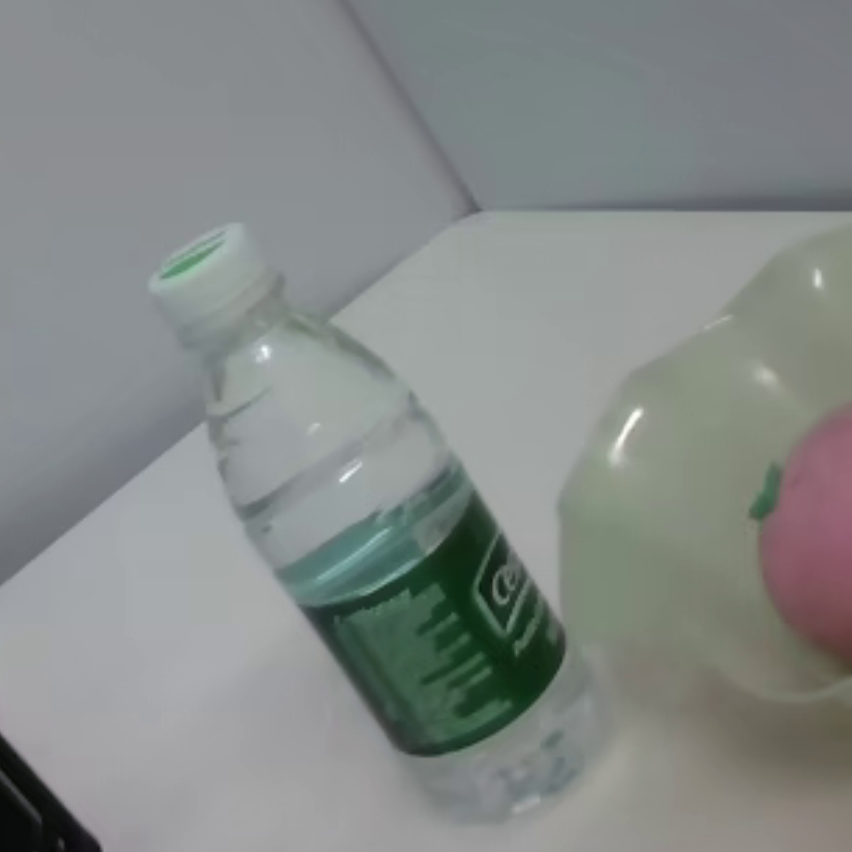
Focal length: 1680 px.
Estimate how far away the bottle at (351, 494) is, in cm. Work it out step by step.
Actual span ≈ 18.1 cm
Endpoints: (187, 248), (552, 795)
Span in the image = √((552 - 187)² + (795 - 248)²) = 658 px
Depth = focal length · actual span / span in the image = 1680 · 18.1 / 658 = 46.2 cm
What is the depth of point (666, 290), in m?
0.71
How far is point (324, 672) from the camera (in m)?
0.60
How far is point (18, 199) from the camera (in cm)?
87.7
